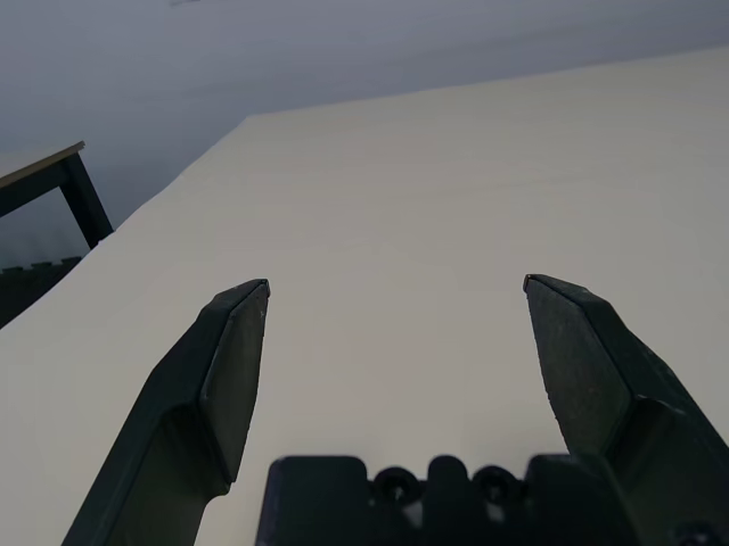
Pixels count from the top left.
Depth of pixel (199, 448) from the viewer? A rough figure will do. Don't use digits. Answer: eight centimetres
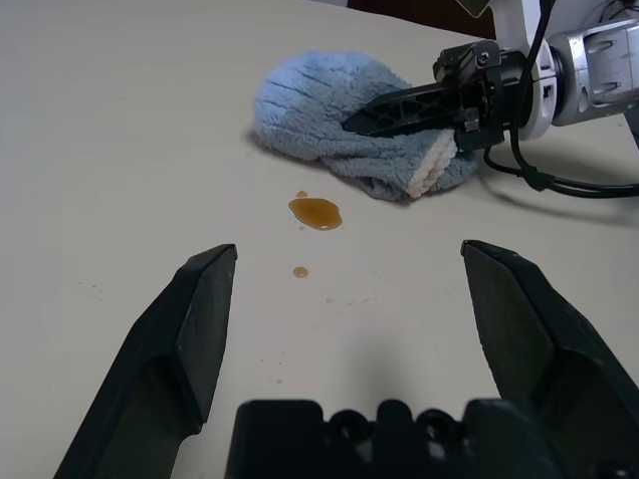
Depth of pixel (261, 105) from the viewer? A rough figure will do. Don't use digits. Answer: twenty-nine centimetres
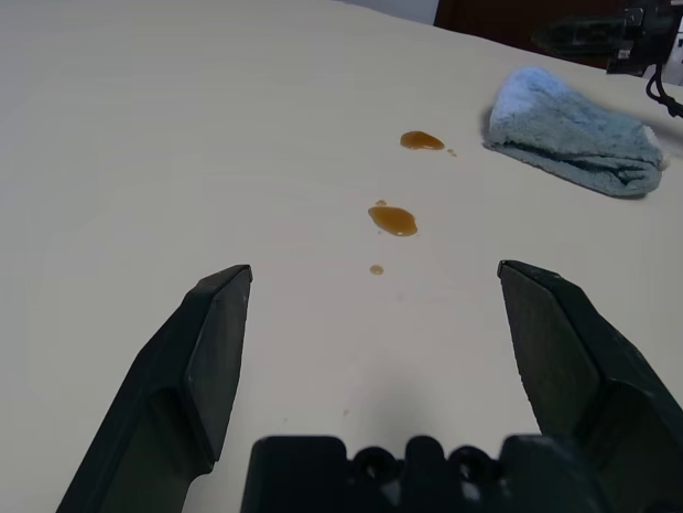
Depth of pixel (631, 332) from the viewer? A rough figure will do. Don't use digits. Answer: twenty-three centimetres
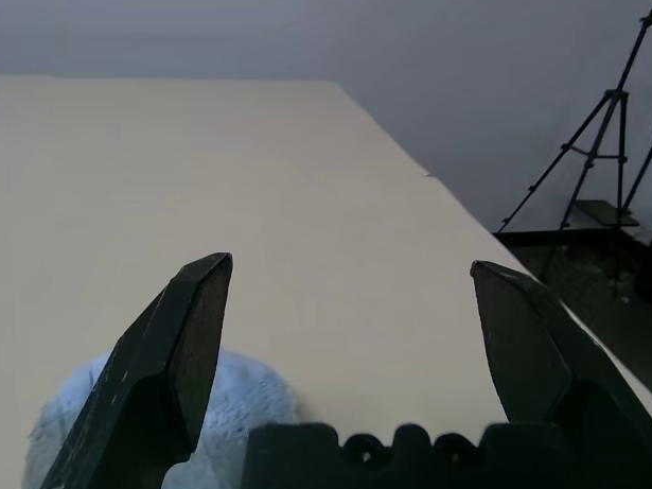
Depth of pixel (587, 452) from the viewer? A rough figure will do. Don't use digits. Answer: seven centimetres
